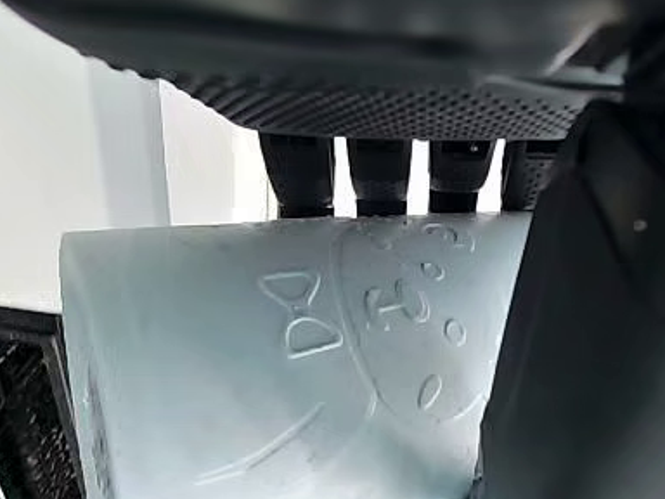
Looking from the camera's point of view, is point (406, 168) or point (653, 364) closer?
point (653, 364)

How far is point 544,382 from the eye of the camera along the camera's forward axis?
0.06 metres

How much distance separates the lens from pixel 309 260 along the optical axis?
0.10 m

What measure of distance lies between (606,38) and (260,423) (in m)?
0.07

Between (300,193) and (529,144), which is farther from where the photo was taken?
(300,193)

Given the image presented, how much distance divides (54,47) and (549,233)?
14.56 inches

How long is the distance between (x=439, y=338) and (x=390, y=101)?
0.05 meters

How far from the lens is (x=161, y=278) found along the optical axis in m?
0.10

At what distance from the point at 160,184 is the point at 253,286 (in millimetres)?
311

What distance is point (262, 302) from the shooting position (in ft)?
0.31

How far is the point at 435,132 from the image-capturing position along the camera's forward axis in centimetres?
8.6

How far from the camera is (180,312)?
92 mm

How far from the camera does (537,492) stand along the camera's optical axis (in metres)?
0.06

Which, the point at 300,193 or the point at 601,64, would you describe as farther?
the point at 300,193

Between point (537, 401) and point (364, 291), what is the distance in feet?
0.15

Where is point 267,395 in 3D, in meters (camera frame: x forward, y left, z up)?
(0.089, 0.011, -0.025)

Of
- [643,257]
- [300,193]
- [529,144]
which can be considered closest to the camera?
[643,257]

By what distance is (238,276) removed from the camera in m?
0.10

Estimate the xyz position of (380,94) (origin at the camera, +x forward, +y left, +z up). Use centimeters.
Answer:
(7.4, -0.7, 2.2)

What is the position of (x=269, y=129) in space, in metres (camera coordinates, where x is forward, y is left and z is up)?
(0.095, 0.010, 0.021)

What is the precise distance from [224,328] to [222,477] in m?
0.02

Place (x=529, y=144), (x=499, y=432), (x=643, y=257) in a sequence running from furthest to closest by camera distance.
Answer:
(x=529, y=144)
(x=499, y=432)
(x=643, y=257)

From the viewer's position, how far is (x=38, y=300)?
0.46 metres
